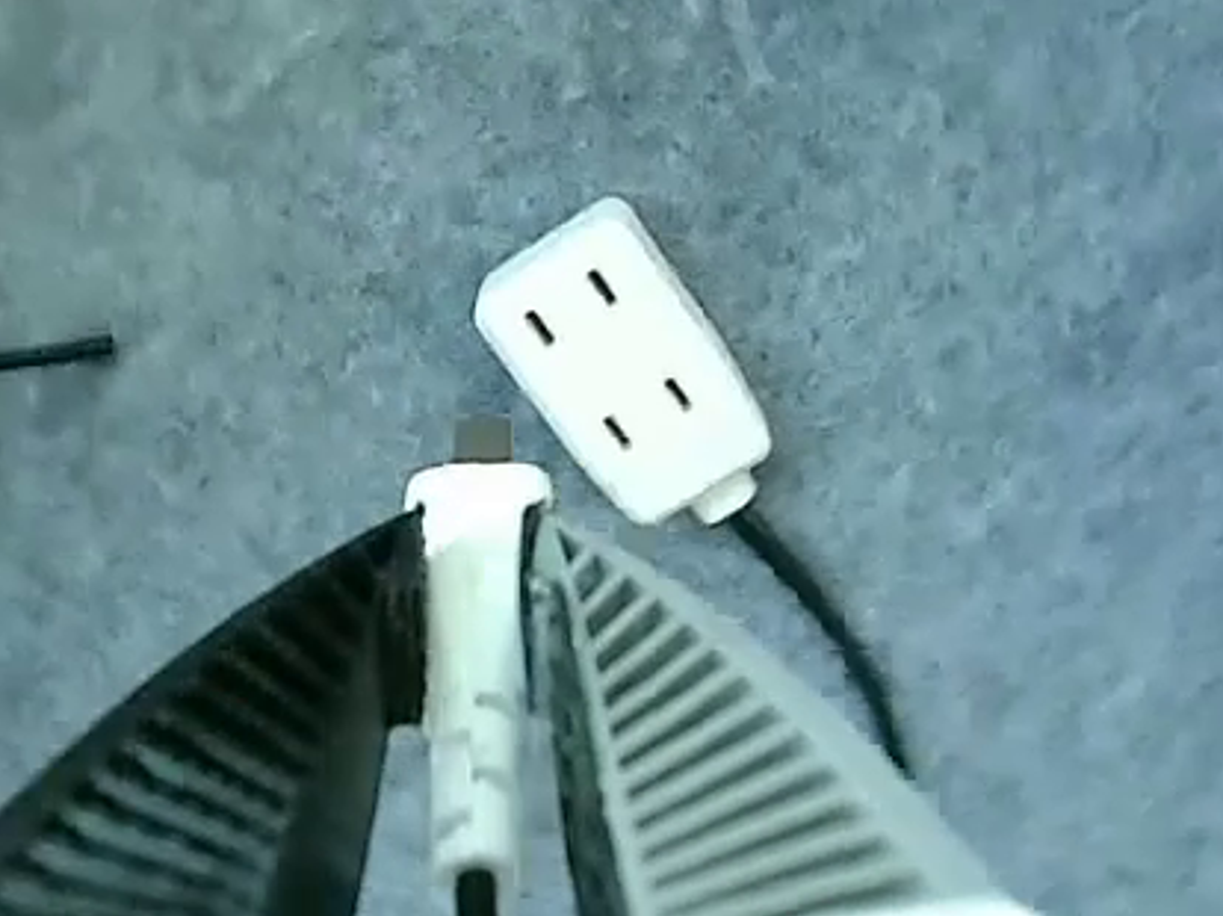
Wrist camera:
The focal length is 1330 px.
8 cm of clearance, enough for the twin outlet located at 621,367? yes
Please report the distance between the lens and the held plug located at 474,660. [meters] I'd say 0.133 m.
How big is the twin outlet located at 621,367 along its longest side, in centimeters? Estimated 5.9 cm.
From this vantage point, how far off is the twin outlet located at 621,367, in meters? Roughly 0.216 m from the viewpoint.
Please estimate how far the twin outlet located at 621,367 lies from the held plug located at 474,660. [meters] approx 0.091 m
